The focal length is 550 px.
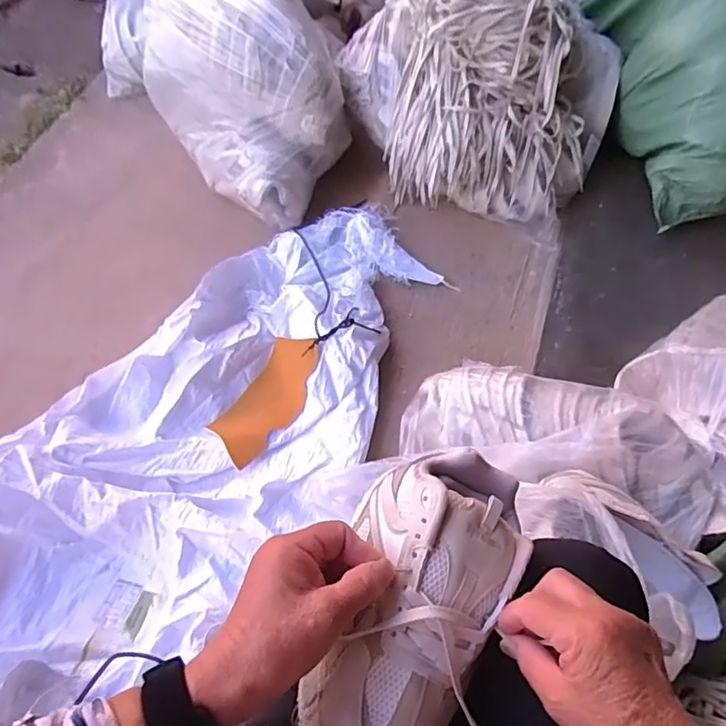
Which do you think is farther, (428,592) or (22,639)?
(22,639)

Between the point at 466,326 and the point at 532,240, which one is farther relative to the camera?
the point at 532,240

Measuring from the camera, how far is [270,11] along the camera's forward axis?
1.151 metres

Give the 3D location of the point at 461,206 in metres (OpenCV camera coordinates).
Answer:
(0.209, -0.305, 1.174)

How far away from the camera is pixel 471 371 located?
84.3 centimetres

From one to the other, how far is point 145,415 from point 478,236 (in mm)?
732

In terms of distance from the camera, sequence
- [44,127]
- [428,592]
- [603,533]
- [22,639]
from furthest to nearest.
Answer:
[44,127], [22,639], [603,533], [428,592]

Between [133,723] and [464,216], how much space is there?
1.111 metres

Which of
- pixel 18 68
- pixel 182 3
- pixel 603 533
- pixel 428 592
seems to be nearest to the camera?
pixel 428 592

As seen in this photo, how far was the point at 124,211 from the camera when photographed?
1270 mm

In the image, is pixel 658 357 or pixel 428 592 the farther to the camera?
pixel 658 357

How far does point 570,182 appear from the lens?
1168mm

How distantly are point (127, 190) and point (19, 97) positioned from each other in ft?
1.886

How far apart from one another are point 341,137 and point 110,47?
675mm

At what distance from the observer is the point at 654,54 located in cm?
108.8

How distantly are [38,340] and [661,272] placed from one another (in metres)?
1.216

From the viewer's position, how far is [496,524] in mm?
360

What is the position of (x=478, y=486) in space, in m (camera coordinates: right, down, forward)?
(0.090, 0.097, 0.407)

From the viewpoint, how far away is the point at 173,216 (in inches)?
51.07

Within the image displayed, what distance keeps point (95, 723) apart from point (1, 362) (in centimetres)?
103.0

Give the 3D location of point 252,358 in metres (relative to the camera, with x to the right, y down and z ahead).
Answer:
(-0.183, 0.003, 0.992)

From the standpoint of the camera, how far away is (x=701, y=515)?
2.148 ft

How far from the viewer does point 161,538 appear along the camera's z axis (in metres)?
0.815
